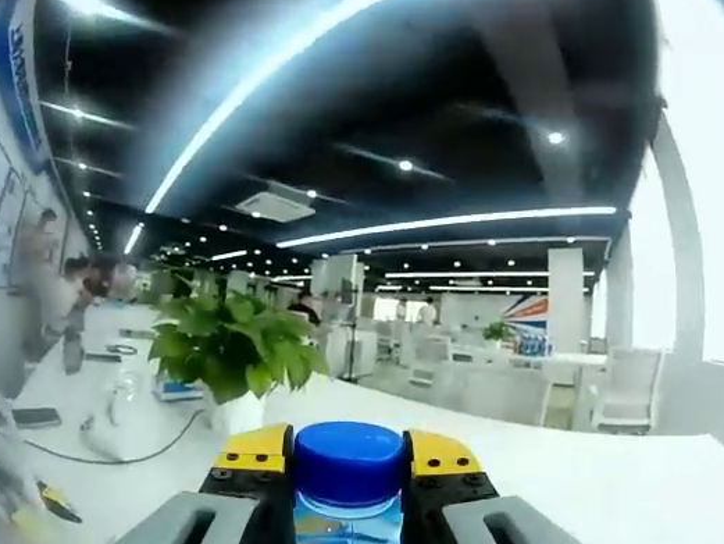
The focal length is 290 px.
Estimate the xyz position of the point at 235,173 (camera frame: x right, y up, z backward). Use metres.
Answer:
(-1.624, 1.301, -3.436)

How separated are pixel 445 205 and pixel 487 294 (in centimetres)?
188.2

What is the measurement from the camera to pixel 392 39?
169.4 cm

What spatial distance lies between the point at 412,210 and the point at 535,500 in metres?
3.94

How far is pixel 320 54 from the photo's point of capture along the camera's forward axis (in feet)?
6.11

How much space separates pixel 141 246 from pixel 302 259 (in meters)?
3.08

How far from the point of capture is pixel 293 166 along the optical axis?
10.815ft

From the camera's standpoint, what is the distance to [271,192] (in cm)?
378.3

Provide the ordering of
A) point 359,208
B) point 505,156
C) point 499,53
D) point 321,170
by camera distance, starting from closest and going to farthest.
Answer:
point 499,53, point 505,156, point 321,170, point 359,208

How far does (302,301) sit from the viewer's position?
431.3 cm

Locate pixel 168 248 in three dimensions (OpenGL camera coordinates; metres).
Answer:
(-3.414, 0.460, -4.426)

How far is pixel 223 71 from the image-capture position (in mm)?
1858

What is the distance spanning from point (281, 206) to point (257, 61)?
7.987ft

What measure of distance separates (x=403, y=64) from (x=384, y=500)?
255.7 cm

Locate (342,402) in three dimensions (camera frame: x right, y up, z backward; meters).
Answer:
(-0.062, -0.437, -0.919)

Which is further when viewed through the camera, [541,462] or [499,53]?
[499,53]

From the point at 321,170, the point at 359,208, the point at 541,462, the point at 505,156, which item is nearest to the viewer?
the point at 541,462

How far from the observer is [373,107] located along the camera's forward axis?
7.978ft

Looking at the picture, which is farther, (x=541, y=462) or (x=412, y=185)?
(x=412, y=185)

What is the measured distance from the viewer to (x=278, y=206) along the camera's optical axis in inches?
161.60

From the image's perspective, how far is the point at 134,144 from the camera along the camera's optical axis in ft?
8.35

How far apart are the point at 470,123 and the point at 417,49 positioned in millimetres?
943

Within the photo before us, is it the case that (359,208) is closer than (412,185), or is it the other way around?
(412,185)
